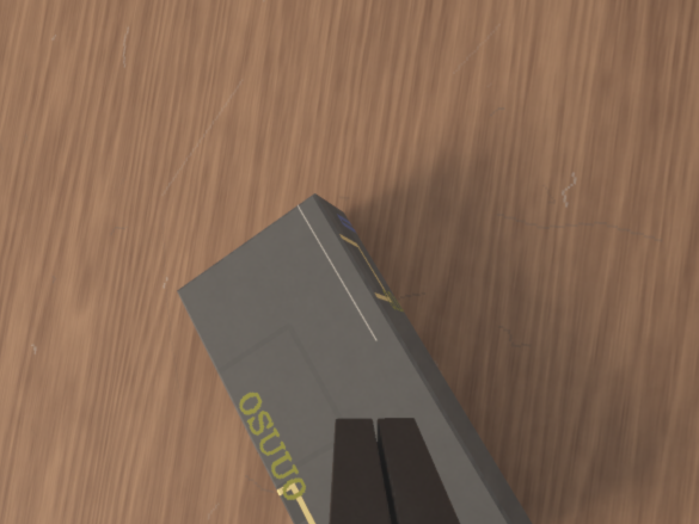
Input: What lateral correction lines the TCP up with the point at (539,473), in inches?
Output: right: 1.8 in
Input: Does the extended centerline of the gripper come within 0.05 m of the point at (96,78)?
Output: no
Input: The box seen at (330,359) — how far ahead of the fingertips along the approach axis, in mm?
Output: 45 mm
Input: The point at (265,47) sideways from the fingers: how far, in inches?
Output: left: 1.0 in
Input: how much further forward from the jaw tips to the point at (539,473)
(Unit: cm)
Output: 4.1 cm
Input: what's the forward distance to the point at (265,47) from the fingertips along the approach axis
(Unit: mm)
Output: 113 mm
